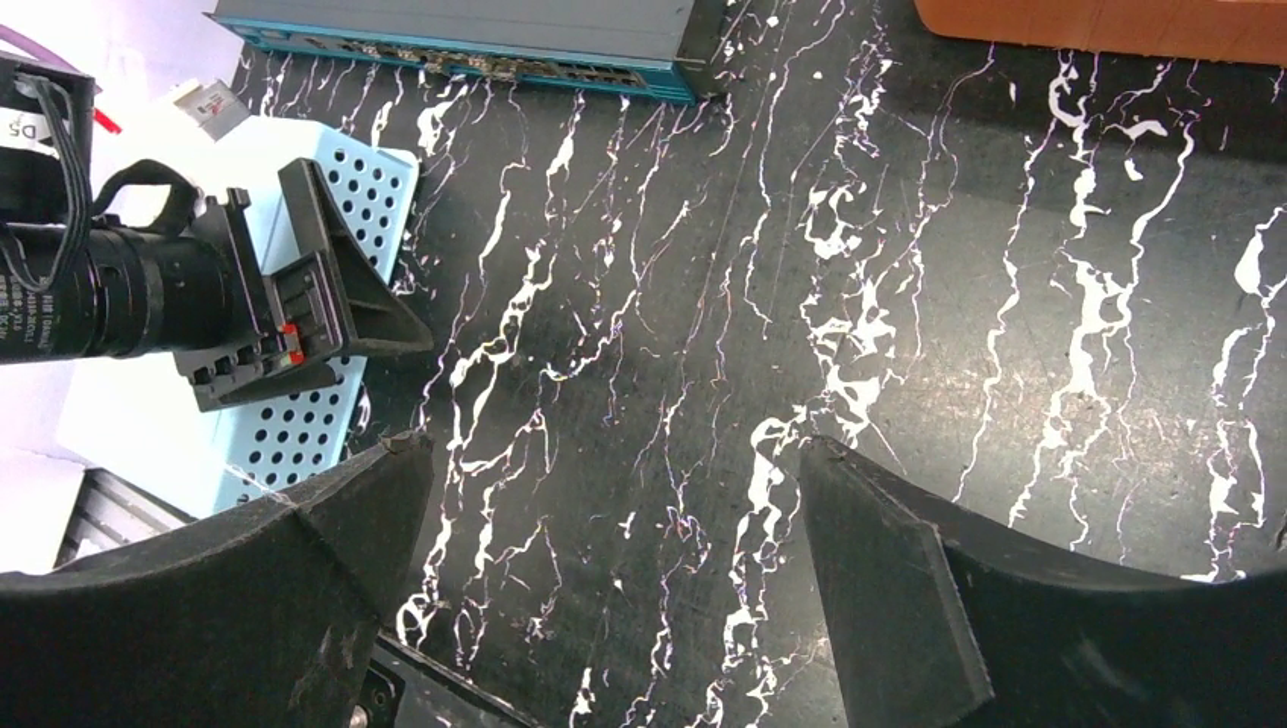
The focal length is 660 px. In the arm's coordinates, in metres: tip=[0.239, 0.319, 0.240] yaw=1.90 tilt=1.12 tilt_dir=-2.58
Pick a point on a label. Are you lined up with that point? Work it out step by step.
Label: pixel (29, 322)
Going straight down, the gripper lands at: (808, 475)
Gap right in the image ≈ -0.244 m
Gap up in the image ≈ 0.056 m
Image right, in the arm's axes = (cos(yaw), sin(yaw)) = (cos(1.90), sin(1.90)) = (-0.323, 0.946)
Image up, in the arm's axes = (-sin(yaw), cos(yaw)) = (-0.946, -0.323)
Move = gap right × image right + gap up × image up = -0.244 × (-0.323, 0.946) + 0.056 × (-0.946, -0.323) = (0.026, -0.249) m
New position = tip + move = (0.239, 0.319) + (0.026, -0.249) = (0.265, 0.070) m
Length of the move = √(0.026² + (-0.249)²) = 0.250 m
Lined up (within 0.02 m)? 0.250 ≥ 0.02, so no
